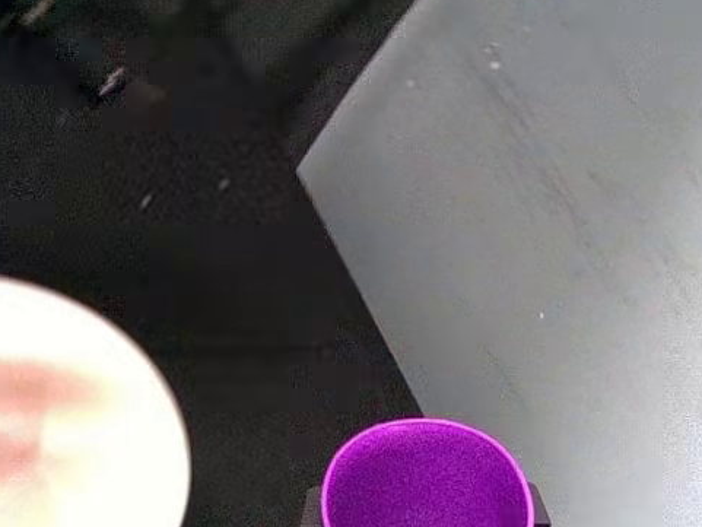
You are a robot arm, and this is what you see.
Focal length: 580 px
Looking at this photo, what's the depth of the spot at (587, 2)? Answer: Depth: 71.7 centimetres.
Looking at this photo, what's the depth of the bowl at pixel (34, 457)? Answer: Depth: 25.1 centimetres.
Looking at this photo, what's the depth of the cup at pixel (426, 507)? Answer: Depth: 16.3 centimetres.
